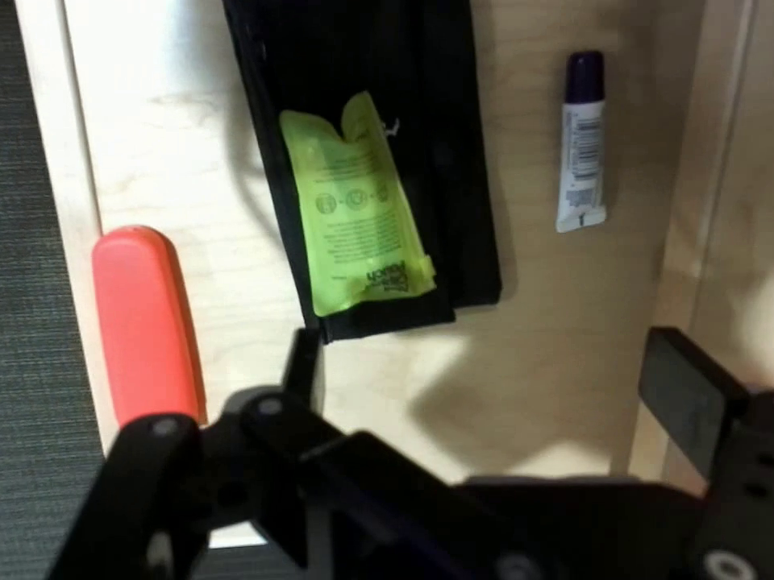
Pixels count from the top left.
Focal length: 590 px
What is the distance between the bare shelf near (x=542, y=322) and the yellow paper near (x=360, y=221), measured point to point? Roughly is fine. approx. 12 centimetres
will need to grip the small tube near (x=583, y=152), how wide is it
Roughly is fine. approx. 2 centimetres
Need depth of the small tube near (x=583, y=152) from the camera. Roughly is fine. approx. 28 centimetres
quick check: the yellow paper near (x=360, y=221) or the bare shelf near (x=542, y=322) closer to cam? the yellow paper
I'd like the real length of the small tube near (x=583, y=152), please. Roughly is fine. approx. 8 centimetres
